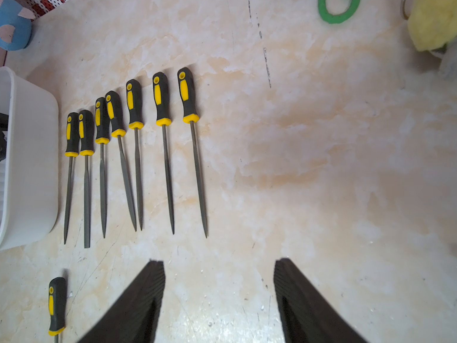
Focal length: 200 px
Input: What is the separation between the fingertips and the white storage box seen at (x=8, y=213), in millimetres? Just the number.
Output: 280
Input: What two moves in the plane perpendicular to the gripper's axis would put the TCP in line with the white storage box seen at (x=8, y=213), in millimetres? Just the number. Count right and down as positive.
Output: -245, 66
